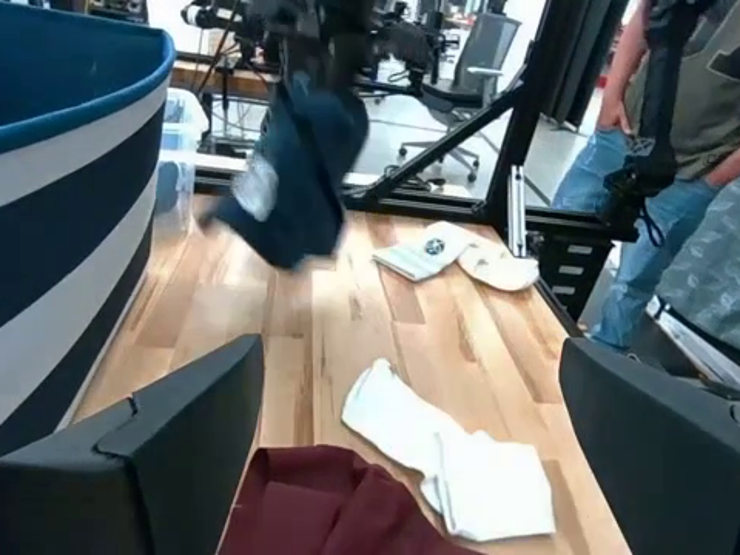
teleop check: sideways distance from claw to the cloth at pixel (x=483, y=486)?
(1) left by 8.2 centimetres
(2) right by 8.2 centimetres
2
For this image, determine the depth of the cloth at pixel (x=483, y=486).
(1) 40.4 centimetres
(2) 91.7 centimetres
(3) 60.8 centimetres
(4) 26.8 centimetres
1
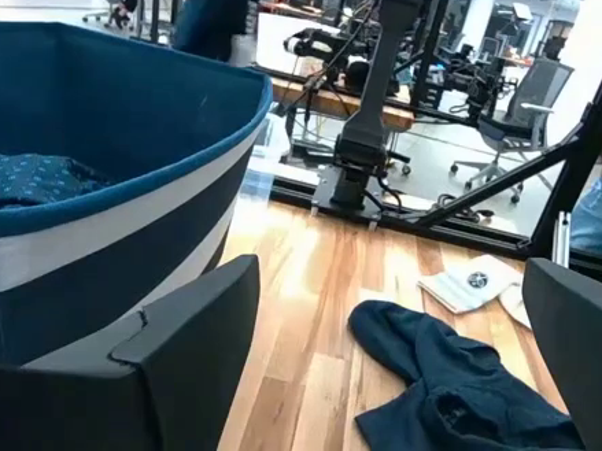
teleop check: sideways distance from claw to the navy dotted cloth at pixel (x=18, y=181)?
(1) right by 26.3 centimetres
(2) left by 26.3 centimetres
2
For this image, determine the depth of the navy dotted cloth at pixel (x=18, y=181).
(1) 33.2 centimetres
(2) 71.9 centimetres
1
